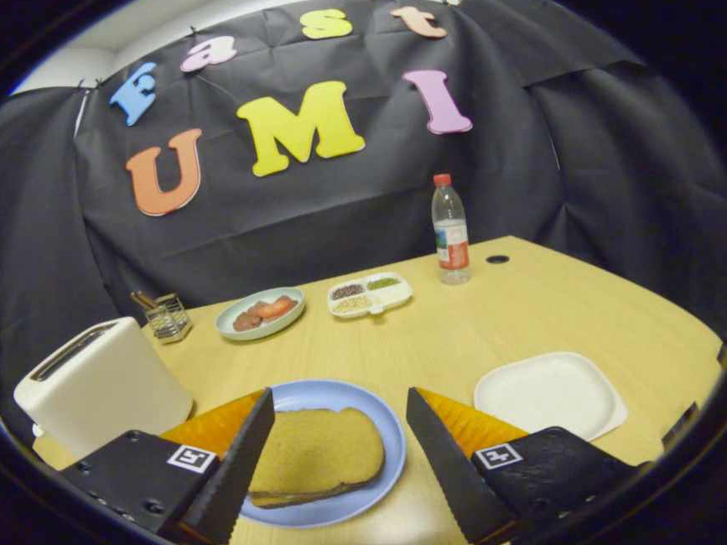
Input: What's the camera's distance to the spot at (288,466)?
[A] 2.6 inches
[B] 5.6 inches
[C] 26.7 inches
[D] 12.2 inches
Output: [B] 5.6 inches
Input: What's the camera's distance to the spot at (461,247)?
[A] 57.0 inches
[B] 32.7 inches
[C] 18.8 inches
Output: [C] 18.8 inches
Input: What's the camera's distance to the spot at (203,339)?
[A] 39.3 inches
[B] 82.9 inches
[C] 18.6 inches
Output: [C] 18.6 inches
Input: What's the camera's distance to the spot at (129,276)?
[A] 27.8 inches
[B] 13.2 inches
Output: [A] 27.8 inches
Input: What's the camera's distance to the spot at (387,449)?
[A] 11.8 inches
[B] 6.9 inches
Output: [B] 6.9 inches
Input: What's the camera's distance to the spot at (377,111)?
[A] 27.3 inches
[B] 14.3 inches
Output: [A] 27.3 inches
